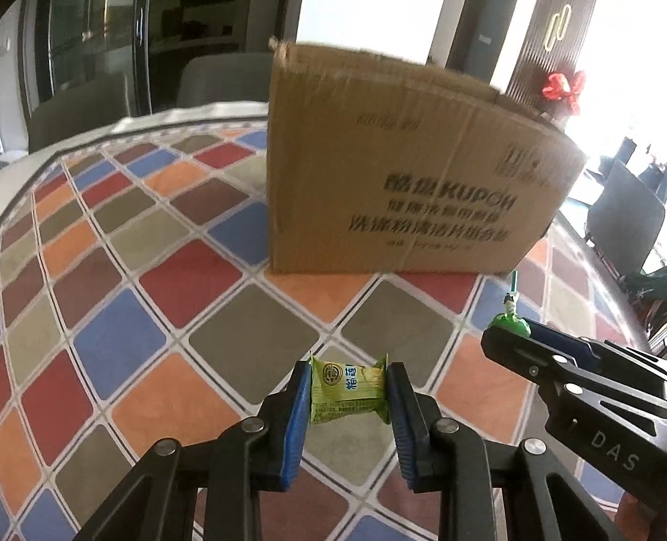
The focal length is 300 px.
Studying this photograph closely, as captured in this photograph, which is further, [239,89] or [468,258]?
[239,89]

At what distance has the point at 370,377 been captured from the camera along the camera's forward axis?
0.372 feet

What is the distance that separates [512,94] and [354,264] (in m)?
2.643

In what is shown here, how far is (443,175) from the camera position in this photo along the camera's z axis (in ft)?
0.540

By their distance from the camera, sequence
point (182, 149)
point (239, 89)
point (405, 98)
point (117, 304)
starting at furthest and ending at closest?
point (239, 89) > point (182, 149) > point (117, 304) > point (405, 98)

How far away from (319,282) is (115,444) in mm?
187

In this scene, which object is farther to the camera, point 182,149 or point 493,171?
point 182,149

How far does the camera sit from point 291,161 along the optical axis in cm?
15.1

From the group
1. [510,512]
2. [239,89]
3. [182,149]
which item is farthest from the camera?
[239,89]

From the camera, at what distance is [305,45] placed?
8.06 inches

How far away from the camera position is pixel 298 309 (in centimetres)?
20.5

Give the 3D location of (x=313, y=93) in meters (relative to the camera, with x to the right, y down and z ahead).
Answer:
(-0.010, -0.084, 0.122)

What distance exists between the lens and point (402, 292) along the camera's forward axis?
0.228m

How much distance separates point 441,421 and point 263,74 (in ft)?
2.227

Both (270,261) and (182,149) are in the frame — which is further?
(182,149)

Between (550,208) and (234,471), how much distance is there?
25.9 centimetres

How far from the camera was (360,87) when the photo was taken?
122mm

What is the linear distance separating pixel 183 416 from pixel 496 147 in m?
0.246

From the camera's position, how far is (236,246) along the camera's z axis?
0.240 m

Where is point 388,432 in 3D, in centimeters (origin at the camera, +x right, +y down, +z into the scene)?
(3.2, 9.5, 15.2)

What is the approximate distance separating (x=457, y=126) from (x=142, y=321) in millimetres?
239

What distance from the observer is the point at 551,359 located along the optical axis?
0.327 ft

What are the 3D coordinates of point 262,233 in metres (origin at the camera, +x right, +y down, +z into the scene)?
(-0.062, -0.033, 0.254)
